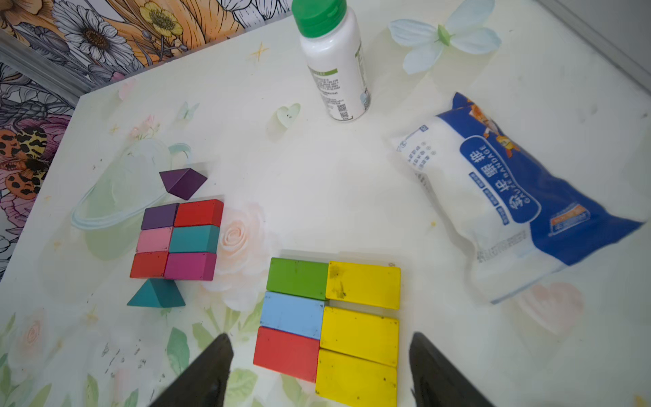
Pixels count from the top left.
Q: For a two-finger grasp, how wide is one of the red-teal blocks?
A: Close to 2.9 centimetres.
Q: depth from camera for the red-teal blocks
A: 27.9 centimetres.
